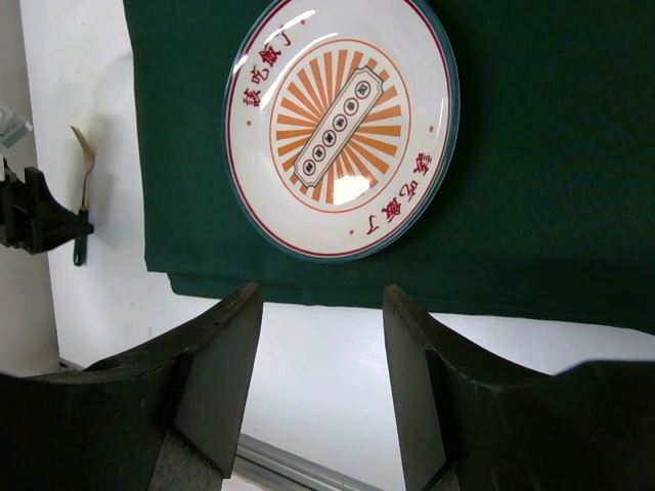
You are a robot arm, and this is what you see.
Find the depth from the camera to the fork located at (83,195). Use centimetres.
53.5cm
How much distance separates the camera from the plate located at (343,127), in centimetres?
29.3cm
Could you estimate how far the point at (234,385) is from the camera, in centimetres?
11.3cm
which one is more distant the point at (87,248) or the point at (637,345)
the point at (87,248)
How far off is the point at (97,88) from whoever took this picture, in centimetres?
49.1cm
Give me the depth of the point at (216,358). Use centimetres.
9.7cm
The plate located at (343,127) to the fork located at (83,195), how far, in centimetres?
42.3cm
